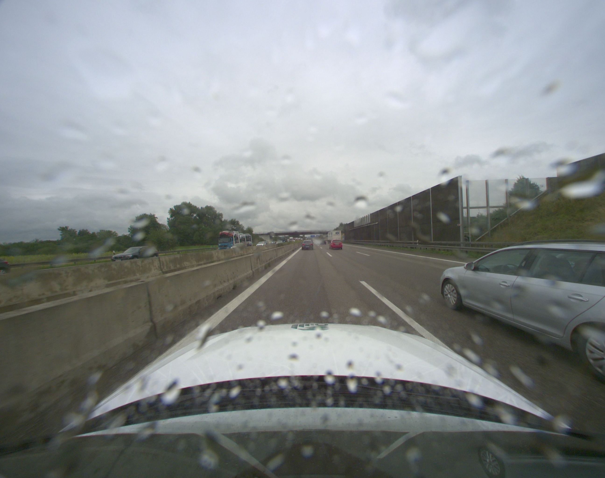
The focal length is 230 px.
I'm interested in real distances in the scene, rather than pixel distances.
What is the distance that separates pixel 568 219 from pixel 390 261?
1544 centimetres

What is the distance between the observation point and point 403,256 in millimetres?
18891

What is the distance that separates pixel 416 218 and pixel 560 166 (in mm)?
13830

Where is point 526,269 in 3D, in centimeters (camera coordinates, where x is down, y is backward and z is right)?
(45, -324, 315)

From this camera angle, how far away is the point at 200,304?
4.99 metres

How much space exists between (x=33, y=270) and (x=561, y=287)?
396 inches

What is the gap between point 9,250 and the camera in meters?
77.9

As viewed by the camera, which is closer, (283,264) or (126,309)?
(126,309)

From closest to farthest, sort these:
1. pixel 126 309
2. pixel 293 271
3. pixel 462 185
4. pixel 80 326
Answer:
pixel 80 326
pixel 126 309
pixel 293 271
pixel 462 185

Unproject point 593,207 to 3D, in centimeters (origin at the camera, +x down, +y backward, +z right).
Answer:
(-220, -1663, 2106)

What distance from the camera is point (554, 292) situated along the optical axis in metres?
2.81

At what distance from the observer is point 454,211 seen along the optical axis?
22.0 m

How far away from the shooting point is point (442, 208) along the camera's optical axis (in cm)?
2387

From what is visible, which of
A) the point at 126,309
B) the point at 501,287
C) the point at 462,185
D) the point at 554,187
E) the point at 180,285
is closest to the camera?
the point at 126,309

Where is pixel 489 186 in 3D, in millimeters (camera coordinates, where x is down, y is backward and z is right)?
(-5129, -22858, 18459)

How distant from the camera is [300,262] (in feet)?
50.1

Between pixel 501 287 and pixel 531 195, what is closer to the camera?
pixel 501 287

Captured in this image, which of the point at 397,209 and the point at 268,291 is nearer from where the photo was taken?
the point at 268,291

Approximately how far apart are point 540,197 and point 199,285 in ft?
104

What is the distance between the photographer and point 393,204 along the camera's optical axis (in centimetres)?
3795

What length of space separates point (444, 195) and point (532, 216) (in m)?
7.36

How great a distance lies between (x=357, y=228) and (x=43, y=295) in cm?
6650

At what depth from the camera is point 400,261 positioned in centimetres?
1435
